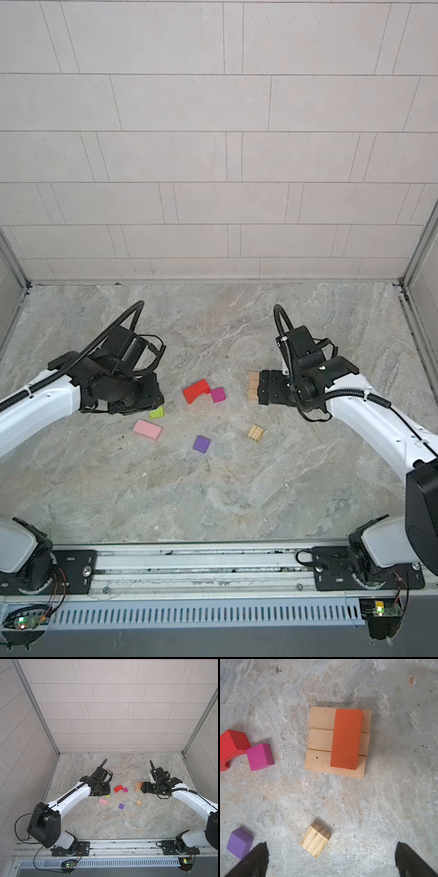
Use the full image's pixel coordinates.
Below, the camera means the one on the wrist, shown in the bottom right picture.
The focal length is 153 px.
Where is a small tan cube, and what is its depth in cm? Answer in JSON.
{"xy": [316, 839], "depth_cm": 19.6}
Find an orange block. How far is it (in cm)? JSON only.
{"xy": [346, 739], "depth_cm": 16.7}
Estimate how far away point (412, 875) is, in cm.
7.2
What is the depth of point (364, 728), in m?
0.18
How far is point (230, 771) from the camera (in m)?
0.24
